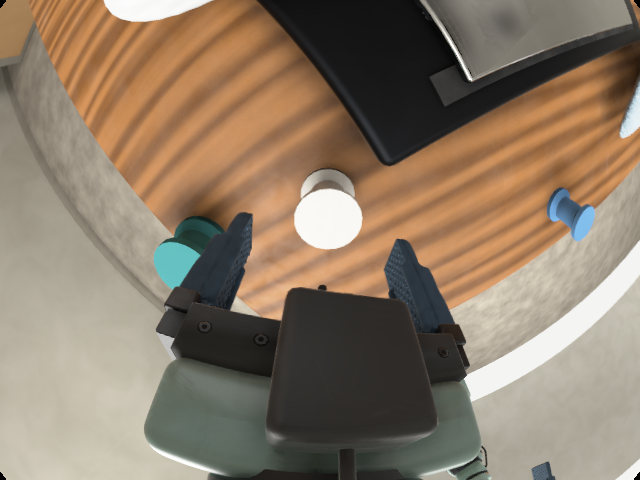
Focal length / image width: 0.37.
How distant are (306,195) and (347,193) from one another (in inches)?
1.36

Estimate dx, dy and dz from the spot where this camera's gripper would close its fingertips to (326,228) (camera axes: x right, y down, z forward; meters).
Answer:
(0.004, -0.013, 0.054)

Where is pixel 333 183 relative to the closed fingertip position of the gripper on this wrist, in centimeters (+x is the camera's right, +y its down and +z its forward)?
(1.2, -6.0, 7.9)

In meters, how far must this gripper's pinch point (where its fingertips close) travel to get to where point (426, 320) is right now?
0.085

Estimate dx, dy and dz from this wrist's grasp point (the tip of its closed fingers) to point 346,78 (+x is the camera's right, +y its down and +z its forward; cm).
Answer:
(2.0, -13.5, 0.6)

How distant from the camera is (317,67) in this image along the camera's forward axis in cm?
16.4

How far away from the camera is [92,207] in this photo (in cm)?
112.3

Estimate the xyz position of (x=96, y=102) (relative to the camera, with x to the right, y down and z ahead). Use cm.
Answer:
(-31.6, -19.4, 18.7)

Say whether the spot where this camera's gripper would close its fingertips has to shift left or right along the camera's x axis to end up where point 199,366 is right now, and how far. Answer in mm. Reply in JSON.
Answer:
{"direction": "left", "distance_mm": 34}

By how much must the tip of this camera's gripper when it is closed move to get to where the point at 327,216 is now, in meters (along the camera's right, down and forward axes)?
(0.005, -0.023, 0.048)

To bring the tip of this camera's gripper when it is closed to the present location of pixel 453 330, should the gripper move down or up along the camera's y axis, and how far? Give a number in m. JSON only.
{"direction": "down", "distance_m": 0.038}

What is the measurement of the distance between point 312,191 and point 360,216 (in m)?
0.047

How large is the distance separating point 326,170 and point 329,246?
83mm

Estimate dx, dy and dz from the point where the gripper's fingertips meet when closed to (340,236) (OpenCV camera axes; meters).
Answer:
(0.017, -0.005, 0.058)

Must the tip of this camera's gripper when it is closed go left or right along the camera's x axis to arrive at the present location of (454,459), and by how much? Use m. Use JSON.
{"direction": "right", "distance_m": 0.034}

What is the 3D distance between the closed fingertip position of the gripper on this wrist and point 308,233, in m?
0.059

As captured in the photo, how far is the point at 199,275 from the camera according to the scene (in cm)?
9.2

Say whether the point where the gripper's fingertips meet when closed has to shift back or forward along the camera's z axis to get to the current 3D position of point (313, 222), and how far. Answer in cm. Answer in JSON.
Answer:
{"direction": "forward", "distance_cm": 5.1}

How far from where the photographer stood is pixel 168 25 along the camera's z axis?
151 millimetres

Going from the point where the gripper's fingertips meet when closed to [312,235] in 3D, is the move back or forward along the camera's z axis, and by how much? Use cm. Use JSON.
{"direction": "forward", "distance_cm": 5.8}
